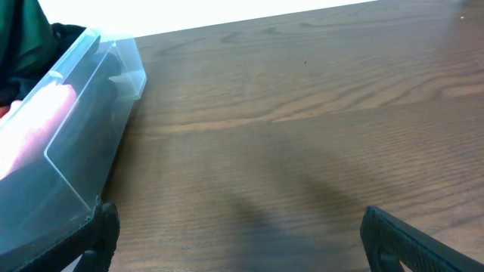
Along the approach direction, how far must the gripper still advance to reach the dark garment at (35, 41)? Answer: 8.3 inches along the approach axis.
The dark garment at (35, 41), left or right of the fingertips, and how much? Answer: Maybe 8.8 inches left.
